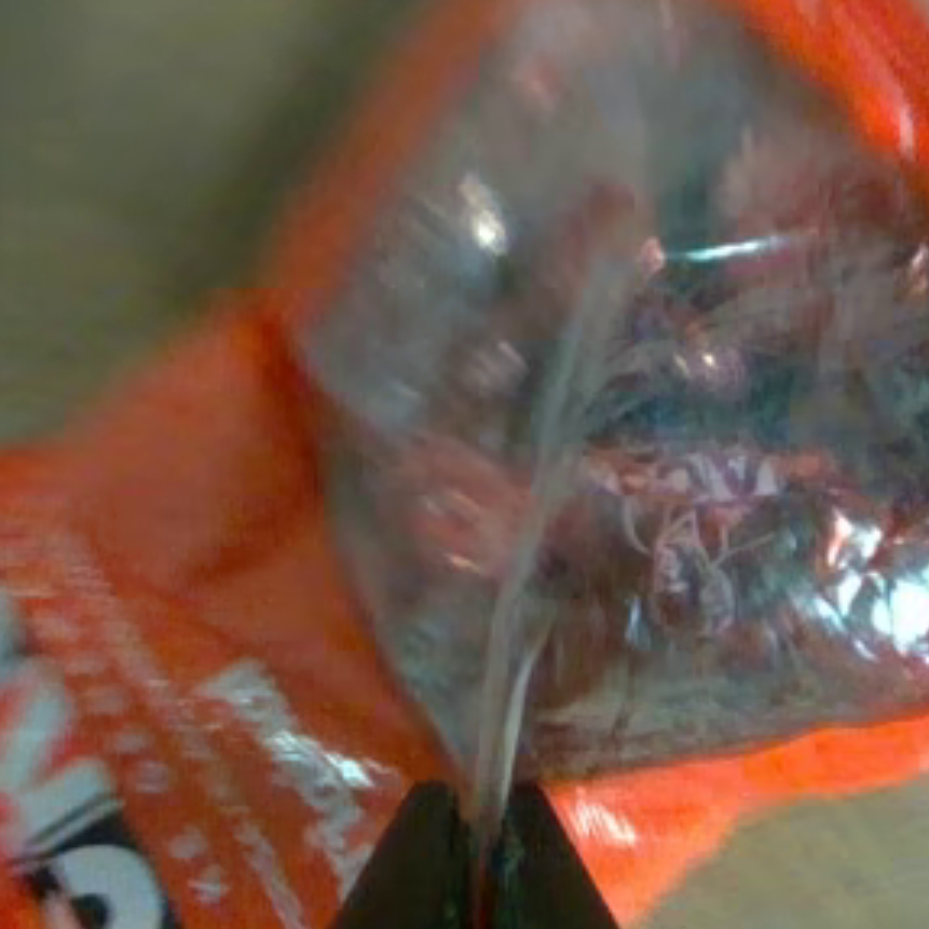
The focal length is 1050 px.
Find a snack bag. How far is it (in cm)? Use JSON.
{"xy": [720, 438], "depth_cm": 12.8}
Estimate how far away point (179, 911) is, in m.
0.135
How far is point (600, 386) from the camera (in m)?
0.131
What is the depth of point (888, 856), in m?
0.139
